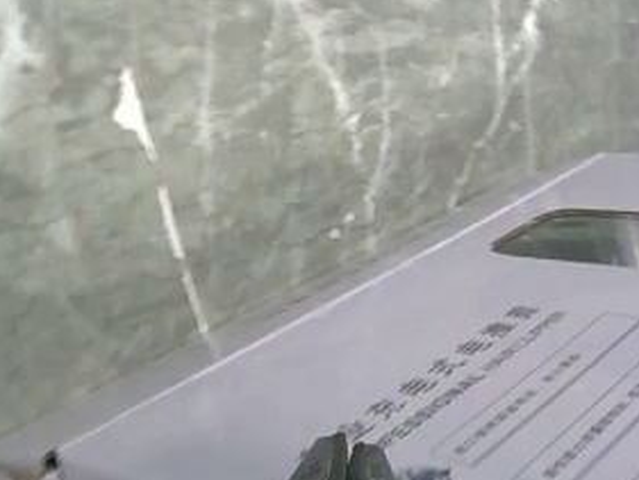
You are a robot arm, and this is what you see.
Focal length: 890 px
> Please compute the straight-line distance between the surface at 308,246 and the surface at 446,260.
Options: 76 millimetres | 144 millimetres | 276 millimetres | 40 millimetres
76 millimetres
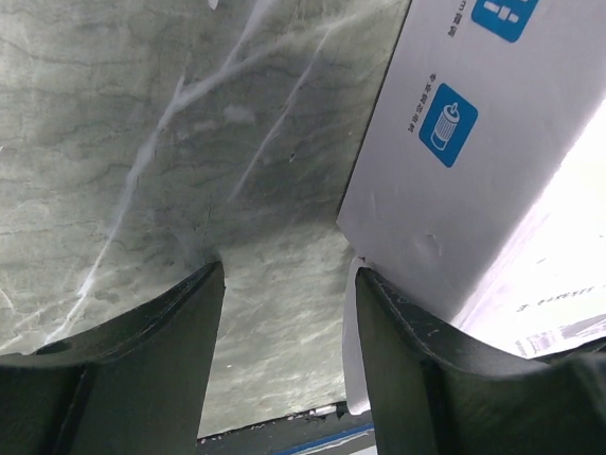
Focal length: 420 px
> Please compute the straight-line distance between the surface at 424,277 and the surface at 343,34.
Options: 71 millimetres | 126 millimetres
71 millimetres
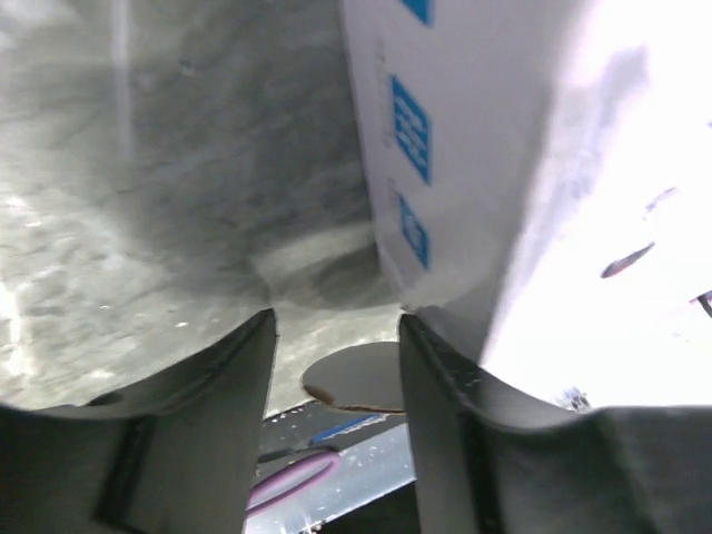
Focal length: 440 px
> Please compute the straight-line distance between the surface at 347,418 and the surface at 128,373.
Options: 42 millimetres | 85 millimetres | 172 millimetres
172 millimetres
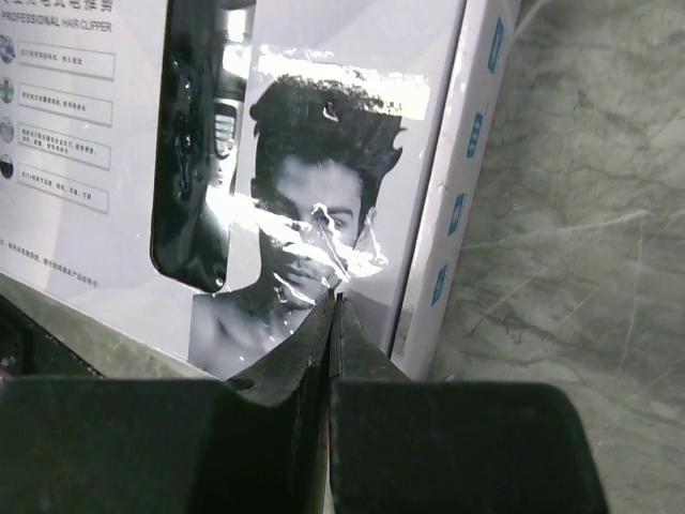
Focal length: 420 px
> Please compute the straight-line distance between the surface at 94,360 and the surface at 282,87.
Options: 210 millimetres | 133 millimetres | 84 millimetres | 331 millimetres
331 millimetres
